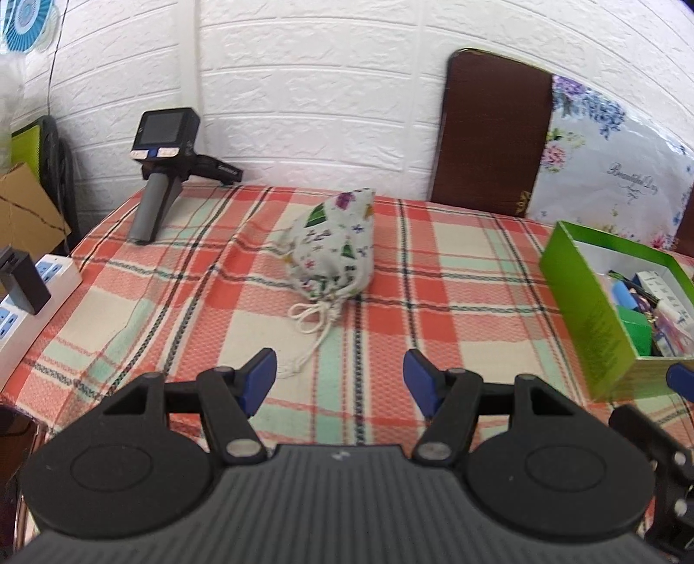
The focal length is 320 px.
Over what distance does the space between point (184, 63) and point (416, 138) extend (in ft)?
1.23

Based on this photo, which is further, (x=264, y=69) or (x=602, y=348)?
(x=264, y=69)

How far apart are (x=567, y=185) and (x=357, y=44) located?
0.40 m

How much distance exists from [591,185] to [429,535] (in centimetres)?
60.6

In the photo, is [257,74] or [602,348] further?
[257,74]

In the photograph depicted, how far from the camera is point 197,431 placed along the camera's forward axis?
0.18m

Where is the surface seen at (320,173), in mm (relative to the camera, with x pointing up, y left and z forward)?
(165, 28, 489)

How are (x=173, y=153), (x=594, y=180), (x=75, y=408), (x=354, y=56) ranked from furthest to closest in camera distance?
(x=594, y=180), (x=354, y=56), (x=173, y=153), (x=75, y=408)

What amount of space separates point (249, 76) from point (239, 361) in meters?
0.40

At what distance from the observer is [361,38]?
0.35m

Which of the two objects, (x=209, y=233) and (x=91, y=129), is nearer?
(x=209, y=233)

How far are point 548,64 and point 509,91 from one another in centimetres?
9.8

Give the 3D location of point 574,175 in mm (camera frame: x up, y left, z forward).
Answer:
(172, -393, 413)

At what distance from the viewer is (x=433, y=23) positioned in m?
0.33

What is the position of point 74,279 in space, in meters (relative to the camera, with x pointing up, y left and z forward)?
(0.000, 0.296, 0.274)

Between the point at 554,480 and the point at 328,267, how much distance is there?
23.2 centimetres

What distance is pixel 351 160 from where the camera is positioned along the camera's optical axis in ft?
1.55

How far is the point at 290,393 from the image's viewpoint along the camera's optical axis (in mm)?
220

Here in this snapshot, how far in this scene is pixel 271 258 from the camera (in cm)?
33.4

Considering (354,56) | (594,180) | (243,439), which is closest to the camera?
(243,439)

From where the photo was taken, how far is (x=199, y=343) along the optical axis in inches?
9.68

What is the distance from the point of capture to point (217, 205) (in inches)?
16.55

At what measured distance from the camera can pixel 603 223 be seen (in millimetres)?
457
